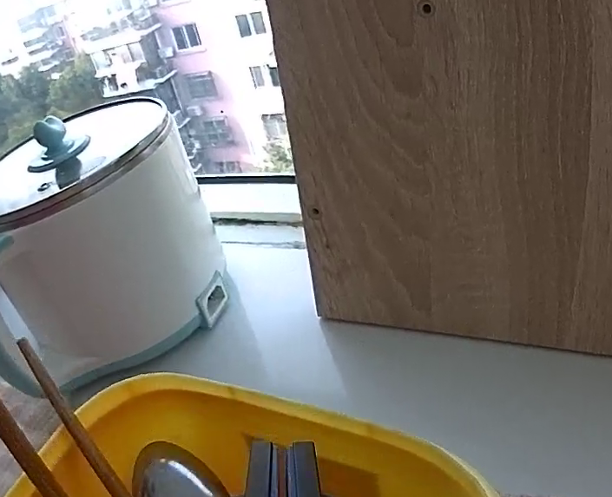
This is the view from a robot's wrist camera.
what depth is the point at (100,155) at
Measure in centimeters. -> In camera coordinates, the point at (100,155) has a depth of 32.0cm.
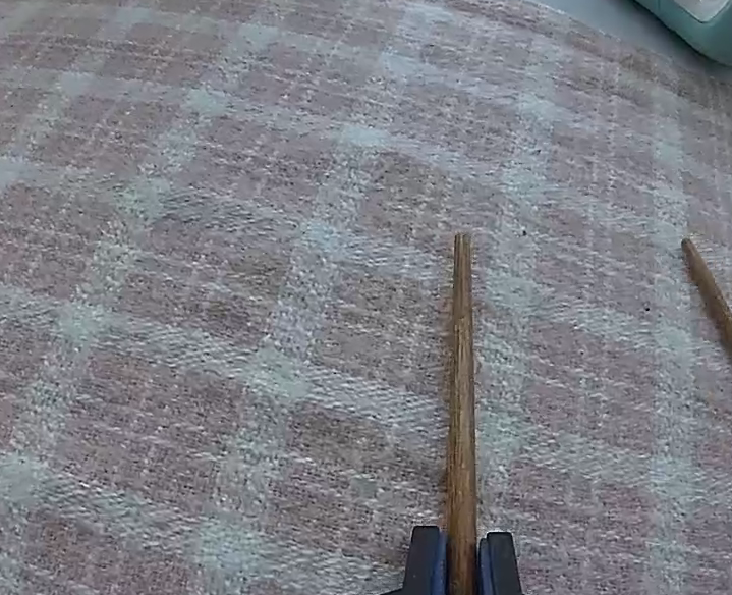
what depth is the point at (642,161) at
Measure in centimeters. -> In camera coordinates, the point at (642,161) has a depth of 19.2cm.
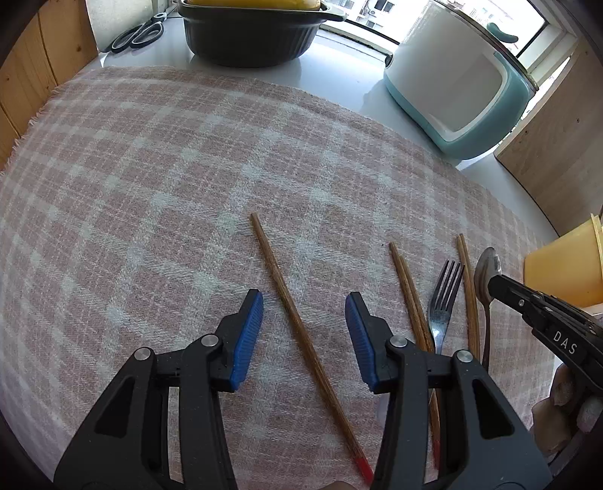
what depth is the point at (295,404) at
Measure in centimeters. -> In camera coordinates, the point at (295,404) has a depth of 10.8cm.
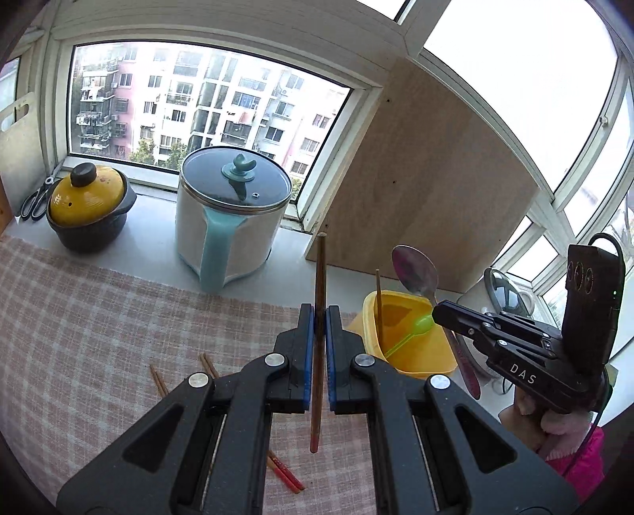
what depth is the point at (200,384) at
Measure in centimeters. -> In camera coordinates, the point at (200,384) has a depth of 6.2cm.
